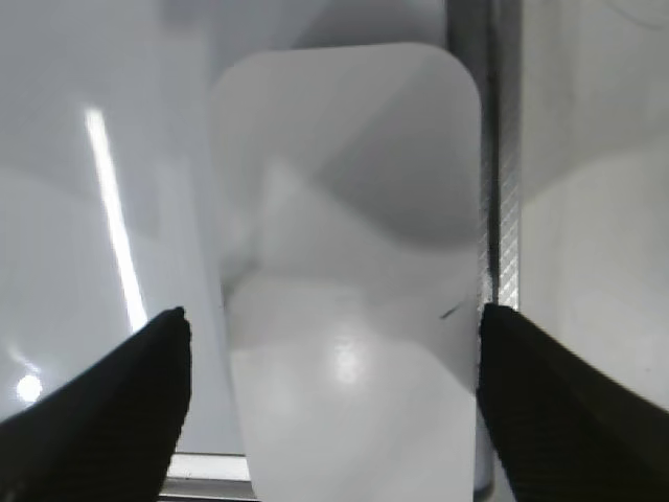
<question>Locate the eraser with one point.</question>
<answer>(x=345, y=261)</answer>
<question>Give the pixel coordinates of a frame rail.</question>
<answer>(x=498, y=156)</answer>
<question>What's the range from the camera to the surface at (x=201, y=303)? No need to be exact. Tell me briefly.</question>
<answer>166mm or so.</answer>
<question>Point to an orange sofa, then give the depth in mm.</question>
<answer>I can't answer that: there isn't an orange sofa in the photo.</answer>
